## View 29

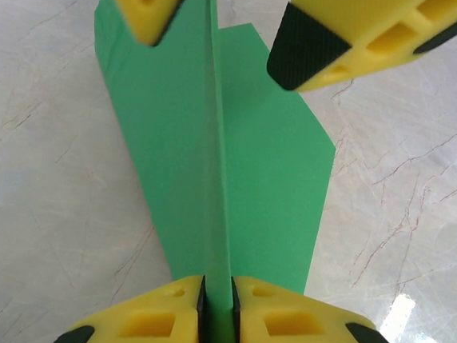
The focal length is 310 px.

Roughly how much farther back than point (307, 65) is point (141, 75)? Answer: approximately 70 mm
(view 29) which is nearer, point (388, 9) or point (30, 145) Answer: point (388, 9)
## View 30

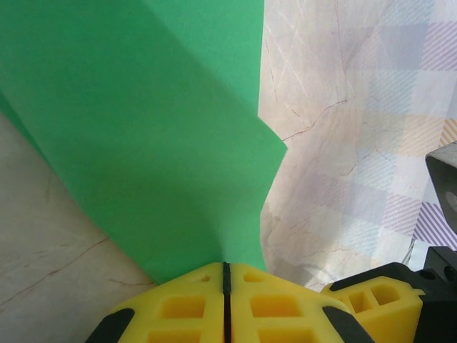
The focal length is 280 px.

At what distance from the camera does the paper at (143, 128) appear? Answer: approximately 65 mm
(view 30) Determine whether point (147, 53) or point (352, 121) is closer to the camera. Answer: point (147, 53)
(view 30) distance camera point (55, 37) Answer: approximately 49 mm
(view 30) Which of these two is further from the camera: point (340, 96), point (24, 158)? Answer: point (340, 96)
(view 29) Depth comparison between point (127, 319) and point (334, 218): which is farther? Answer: point (334, 218)
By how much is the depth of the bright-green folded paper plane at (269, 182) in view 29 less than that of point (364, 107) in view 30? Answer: 31 mm
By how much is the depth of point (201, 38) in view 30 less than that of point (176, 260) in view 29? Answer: 52 mm
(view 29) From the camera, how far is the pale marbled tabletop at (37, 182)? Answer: approximately 130 mm
